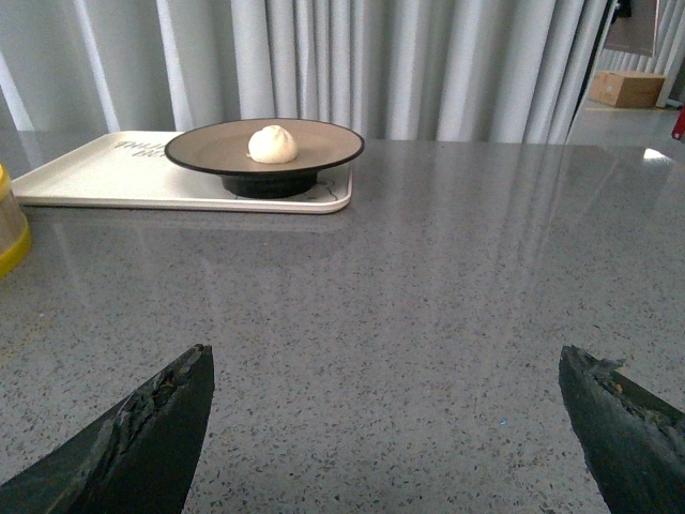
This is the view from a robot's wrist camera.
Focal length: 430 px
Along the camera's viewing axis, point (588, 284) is 341 millimetres out.
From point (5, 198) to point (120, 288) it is 128 millimetres.
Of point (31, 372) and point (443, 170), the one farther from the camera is point (443, 170).
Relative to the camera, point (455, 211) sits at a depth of 462 millimetres.
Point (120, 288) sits 322 millimetres from the camera.
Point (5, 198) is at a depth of 343 millimetres.
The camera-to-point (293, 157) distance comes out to 512 millimetres.
